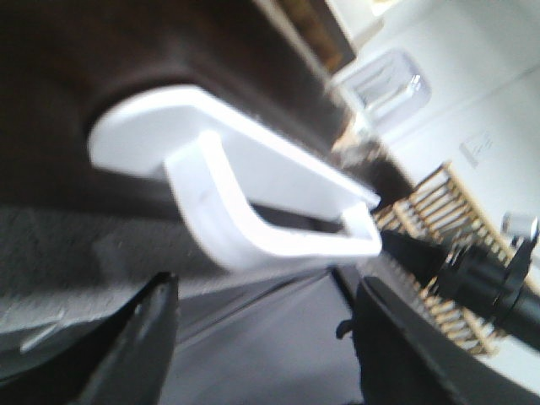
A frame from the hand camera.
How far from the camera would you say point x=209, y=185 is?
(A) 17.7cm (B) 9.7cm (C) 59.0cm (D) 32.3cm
B
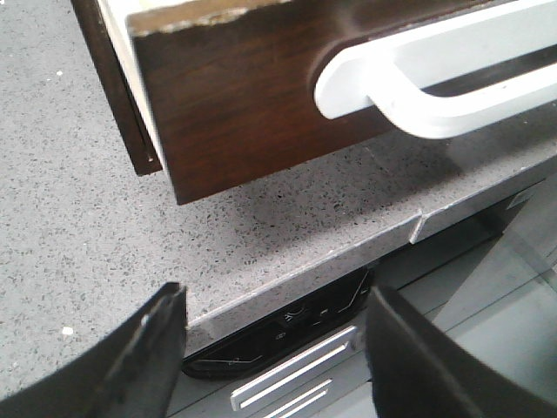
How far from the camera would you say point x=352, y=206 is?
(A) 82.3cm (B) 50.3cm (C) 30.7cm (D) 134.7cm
C
